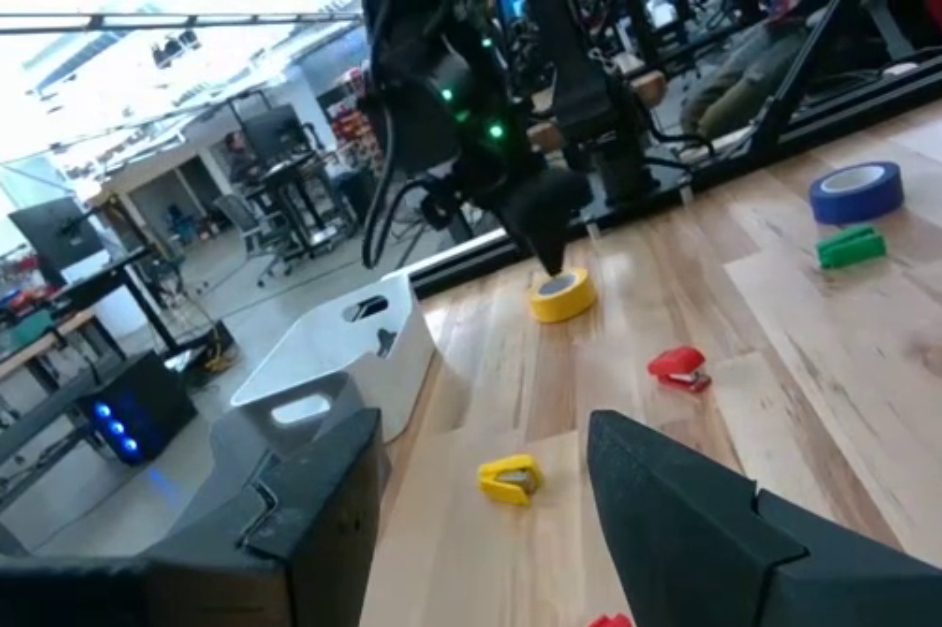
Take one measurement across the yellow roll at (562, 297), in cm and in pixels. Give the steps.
Actual size ≈ 5.9 cm
Opposite edges: (533, 312), (590, 283)
Size in pixels = sqrt((590 - 533)^2 + (312 - 283)^2) = 64 px
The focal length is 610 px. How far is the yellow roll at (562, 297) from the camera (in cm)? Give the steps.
Distance from the camera = focal length * actual size / size in pixels = 610 * 5.9 / 64 = 56.2 cm
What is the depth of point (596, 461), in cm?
10.4
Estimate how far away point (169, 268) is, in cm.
473.7
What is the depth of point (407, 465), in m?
0.478
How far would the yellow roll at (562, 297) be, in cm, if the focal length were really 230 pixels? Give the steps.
Distance from the camera = focal length * actual size / size in pixels = 230 * 5.9 / 64 = 21.2 cm
